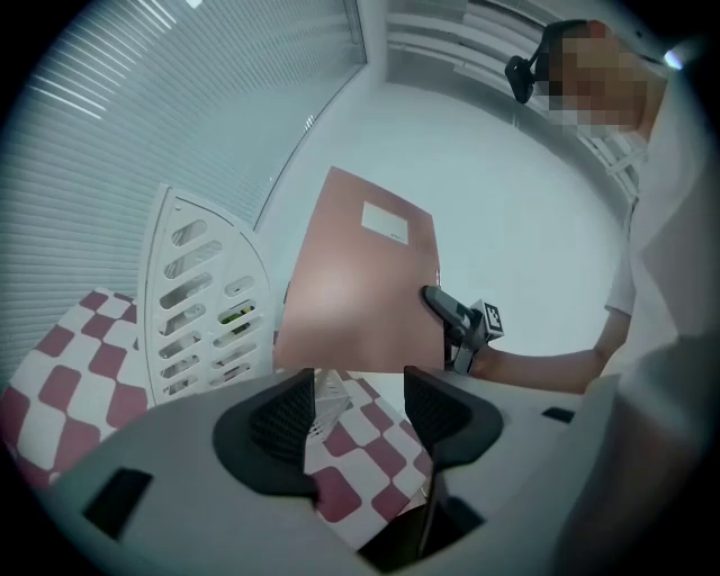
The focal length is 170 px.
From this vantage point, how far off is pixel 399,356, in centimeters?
20.8 centimeters.
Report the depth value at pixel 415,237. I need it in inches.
11.2 inches.
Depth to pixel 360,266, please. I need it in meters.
0.224 meters.
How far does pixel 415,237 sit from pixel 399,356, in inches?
7.8 inches.
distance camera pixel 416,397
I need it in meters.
0.078 meters.
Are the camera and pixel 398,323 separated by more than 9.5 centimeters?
Yes.
